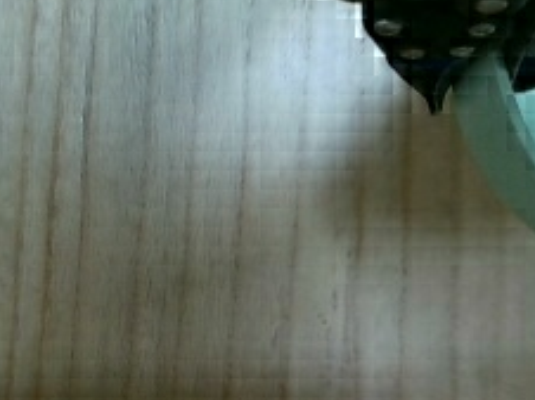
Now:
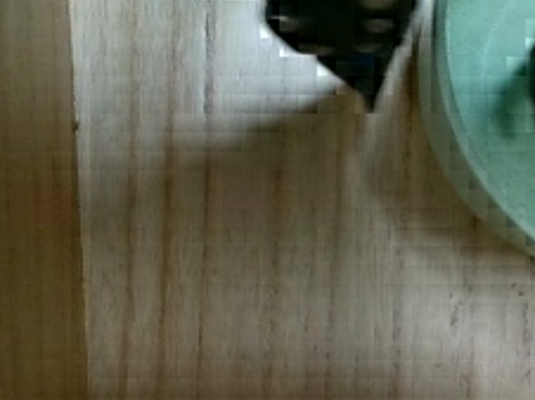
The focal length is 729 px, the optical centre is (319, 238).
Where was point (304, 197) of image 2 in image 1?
[158, 246]
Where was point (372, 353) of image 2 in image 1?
[209, 367]
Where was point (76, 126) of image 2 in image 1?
out of view
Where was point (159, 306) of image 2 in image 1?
[40, 329]
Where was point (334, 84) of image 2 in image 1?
[185, 159]
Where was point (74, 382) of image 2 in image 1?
out of view
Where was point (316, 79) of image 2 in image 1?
[170, 155]
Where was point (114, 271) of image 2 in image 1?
[4, 301]
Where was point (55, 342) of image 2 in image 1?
out of view
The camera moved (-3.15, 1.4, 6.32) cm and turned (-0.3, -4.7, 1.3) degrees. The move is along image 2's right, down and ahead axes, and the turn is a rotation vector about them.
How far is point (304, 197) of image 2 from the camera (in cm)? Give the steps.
In image 1: (158, 246)
Lens distortion: small
Without the rotation = (158, 246) rotated by (0.3, 4.7, -1.3) degrees = (220, 245)
Parallax in x = 220 - 304 = -84 px
Pixels from centre = 220 - 319 = -99 px
Depth = (focal length · move right - pixels from centre · move ahead) / parallax = (729 · (-3.15) - (-99) · 6.32) / (-84) = (-2296.35 - (-625.68)) / (-84) = -1670.67 / (-84) = 19.9 cm
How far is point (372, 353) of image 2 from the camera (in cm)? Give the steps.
In image 1: (209, 367)
Lens distortion: small
Without the rotation = (209, 367) rotated by (0.3, 4.7, -1.3) degrees = (272, 364)
Parallax in x = 272 - 372 = -100 px
Pixels from centre = 272 - 319 = -47 px
Depth = (focal length · move right - pixels from centre · move ahead) / parallax = (729 · (-3.15) - (-47) · 6.32) / (-100) = (-2296.35 - (-297.04)) / (-100) = -1999.31 / (-100) = 20.0 cm
